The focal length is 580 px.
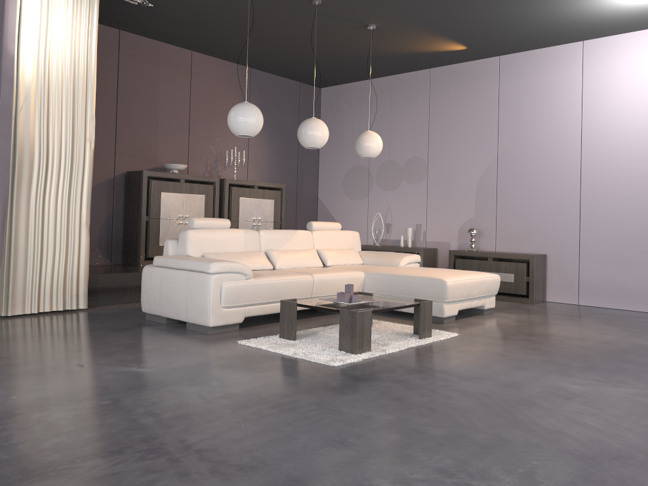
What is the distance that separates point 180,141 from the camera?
723 cm

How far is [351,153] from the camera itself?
8.75 m

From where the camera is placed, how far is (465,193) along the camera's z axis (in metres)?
7.51

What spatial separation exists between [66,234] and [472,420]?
390 cm

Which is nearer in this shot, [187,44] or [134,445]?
[134,445]

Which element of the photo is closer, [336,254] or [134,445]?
[134,445]

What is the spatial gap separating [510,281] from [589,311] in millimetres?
891

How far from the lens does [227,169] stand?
7.83 meters

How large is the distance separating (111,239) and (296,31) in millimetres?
3164

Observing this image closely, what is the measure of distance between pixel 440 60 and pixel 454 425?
594 cm

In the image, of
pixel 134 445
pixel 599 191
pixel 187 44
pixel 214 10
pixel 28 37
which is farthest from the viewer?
pixel 187 44

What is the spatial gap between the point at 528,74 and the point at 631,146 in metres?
1.50

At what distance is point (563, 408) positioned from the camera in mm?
2760

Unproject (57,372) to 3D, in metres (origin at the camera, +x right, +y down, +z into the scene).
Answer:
(-1.42, 0.69, 3.12)

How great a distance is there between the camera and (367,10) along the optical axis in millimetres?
5738

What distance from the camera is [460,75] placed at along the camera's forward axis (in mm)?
7528

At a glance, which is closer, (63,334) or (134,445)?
(134,445)

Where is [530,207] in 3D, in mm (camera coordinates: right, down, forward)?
(2474, -425, 6943)

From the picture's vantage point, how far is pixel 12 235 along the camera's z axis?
186 inches

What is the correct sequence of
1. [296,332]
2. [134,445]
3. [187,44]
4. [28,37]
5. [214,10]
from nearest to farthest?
[134,445] < [296,332] < [28,37] < [214,10] < [187,44]

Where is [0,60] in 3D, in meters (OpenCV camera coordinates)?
(-2.52, -1.42, 4.45)

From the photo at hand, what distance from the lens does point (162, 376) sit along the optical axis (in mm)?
3120

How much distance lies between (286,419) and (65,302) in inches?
132
